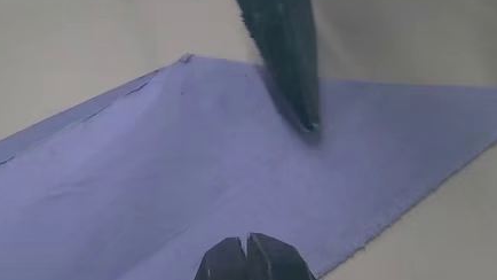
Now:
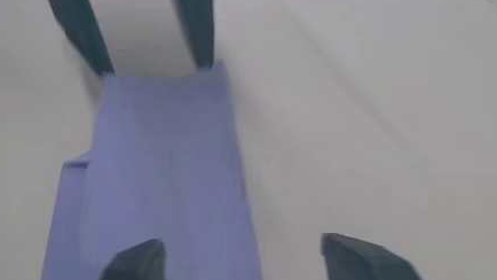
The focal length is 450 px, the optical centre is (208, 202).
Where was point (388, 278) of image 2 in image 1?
on the gripper
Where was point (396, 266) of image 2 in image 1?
on the gripper
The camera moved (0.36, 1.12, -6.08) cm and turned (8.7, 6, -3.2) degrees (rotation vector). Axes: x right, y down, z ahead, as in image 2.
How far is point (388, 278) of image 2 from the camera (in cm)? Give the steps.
Same point in image 1: it moves with the camera, so can't triangulate
Depth ≈ 7.3 cm
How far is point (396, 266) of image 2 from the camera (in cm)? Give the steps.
Same point in image 1: it moves with the camera, so can't triangulate
Depth ≈ 7.7 cm
